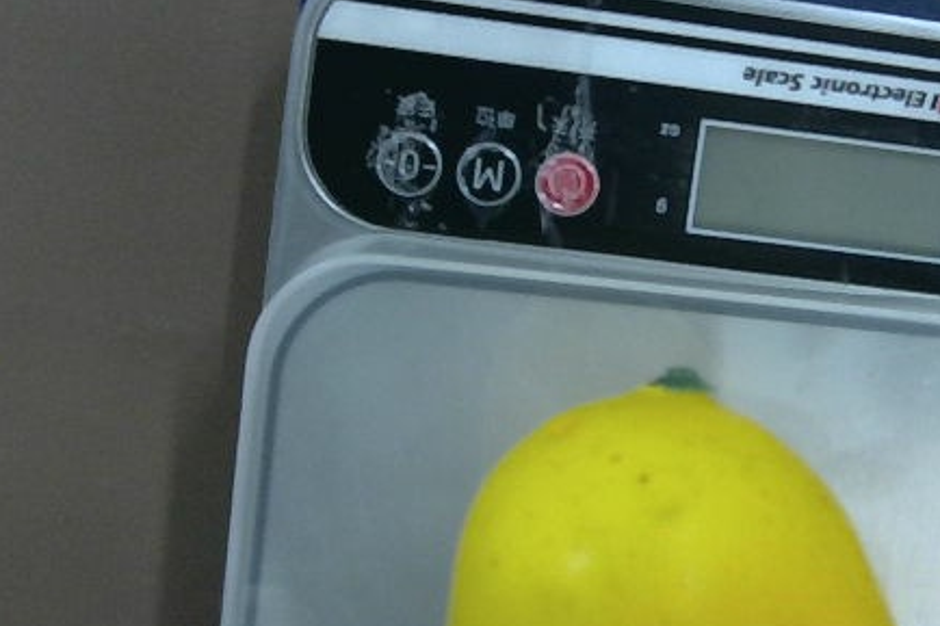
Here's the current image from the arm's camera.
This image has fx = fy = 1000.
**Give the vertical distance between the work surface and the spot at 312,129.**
2.2 cm

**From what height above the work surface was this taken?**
20.7 cm

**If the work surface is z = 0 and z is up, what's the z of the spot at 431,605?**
3.7 cm

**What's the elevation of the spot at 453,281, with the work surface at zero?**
3.5 cm

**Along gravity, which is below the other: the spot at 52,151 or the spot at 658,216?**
the spot at 52,151

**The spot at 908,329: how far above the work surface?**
3.3 cm

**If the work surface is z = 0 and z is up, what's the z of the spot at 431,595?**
3.7 cm

